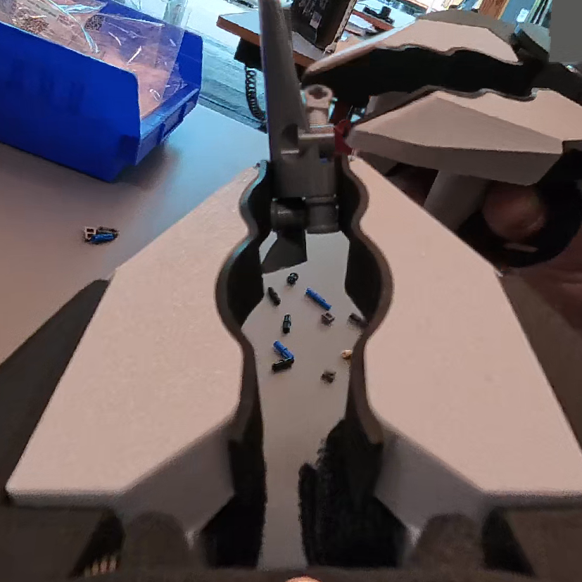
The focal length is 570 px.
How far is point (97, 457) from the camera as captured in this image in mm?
70

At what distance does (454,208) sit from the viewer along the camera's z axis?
18.0 centimetres

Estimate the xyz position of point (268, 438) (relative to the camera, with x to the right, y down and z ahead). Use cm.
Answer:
(-1.2, 7.8, 32.5)

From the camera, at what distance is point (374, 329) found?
87mm

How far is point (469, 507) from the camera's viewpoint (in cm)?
6.5

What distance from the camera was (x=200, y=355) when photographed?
82 mm

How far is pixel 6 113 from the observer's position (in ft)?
1.476

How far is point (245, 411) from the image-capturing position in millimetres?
75

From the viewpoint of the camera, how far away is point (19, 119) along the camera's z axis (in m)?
0.451

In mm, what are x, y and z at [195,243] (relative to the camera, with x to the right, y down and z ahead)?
(-17, -9, 103)

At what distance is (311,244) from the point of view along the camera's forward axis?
519mm
